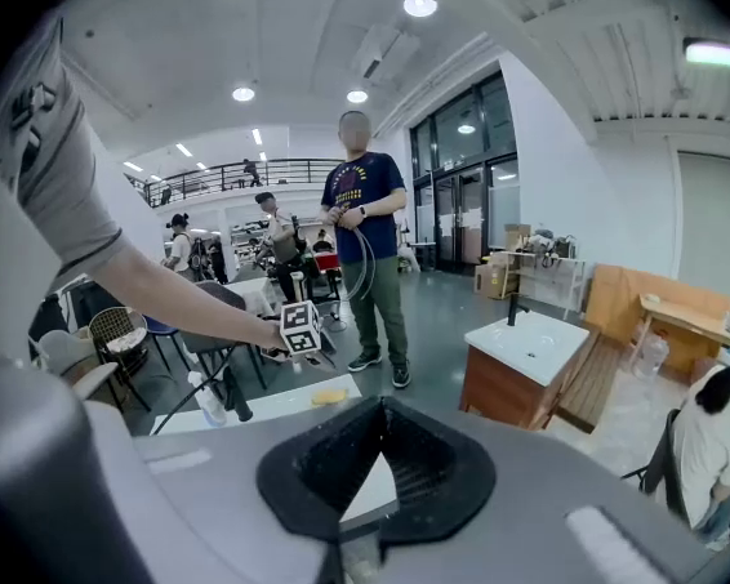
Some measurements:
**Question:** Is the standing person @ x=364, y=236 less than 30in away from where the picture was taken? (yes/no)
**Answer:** No

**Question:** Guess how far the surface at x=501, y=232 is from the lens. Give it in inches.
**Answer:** Around 128.4in

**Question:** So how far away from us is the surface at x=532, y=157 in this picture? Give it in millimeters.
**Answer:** Around 2029mm

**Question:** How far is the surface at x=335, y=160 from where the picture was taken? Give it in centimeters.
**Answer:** Around 562.4cm

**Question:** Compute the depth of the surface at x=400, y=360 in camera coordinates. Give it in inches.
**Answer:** Around 48.6in

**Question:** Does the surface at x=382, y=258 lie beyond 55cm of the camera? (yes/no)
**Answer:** Yes

